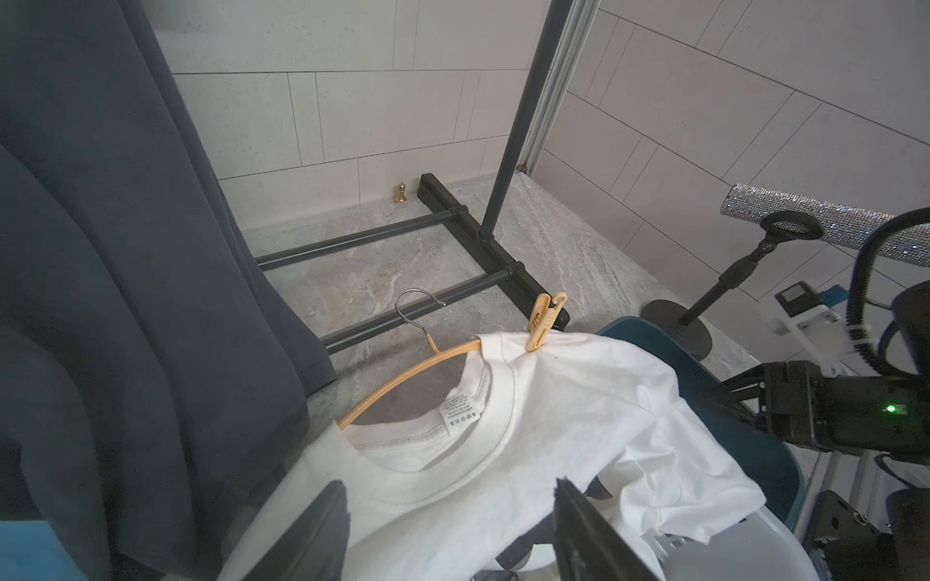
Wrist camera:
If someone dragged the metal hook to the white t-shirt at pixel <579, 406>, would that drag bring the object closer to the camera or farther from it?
Closer
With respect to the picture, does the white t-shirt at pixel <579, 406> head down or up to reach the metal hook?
Up
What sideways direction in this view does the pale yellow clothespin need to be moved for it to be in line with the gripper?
Left
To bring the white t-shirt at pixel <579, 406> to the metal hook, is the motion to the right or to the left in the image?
Left
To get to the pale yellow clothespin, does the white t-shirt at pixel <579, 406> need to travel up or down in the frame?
Up
